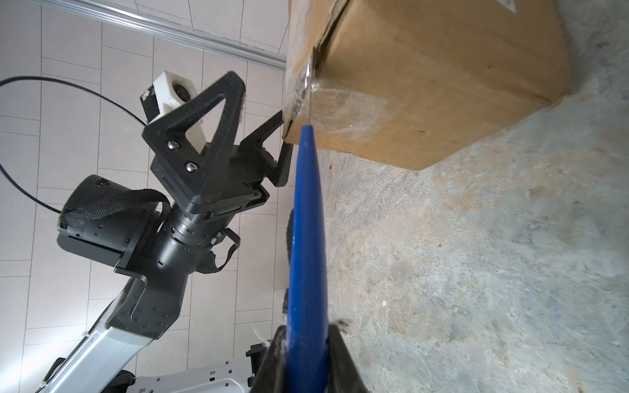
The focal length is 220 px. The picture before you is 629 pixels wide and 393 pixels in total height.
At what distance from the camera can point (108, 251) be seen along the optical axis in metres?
0.214

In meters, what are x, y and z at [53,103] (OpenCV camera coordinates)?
(-0.650, -0.268, 0.578)

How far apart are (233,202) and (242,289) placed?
0.590 meters

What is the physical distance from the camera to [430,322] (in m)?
0.238

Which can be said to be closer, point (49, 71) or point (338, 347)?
point (338, 347)

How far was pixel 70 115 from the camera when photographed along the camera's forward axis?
1.934 ft

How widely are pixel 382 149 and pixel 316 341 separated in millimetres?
176

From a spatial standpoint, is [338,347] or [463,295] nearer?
[338,347]

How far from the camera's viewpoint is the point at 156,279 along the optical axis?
0.238 meters

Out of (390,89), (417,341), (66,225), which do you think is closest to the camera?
(390,89)

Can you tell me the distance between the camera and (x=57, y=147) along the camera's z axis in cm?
58.3

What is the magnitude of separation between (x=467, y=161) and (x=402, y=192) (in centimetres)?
8.3

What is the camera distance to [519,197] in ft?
0.561

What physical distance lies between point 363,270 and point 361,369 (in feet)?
0.468

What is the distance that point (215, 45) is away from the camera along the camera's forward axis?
0.674 metres

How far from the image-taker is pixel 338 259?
429 millimetres

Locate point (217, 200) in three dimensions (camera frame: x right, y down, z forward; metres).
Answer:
(-0.065, -0.008, 0.166)
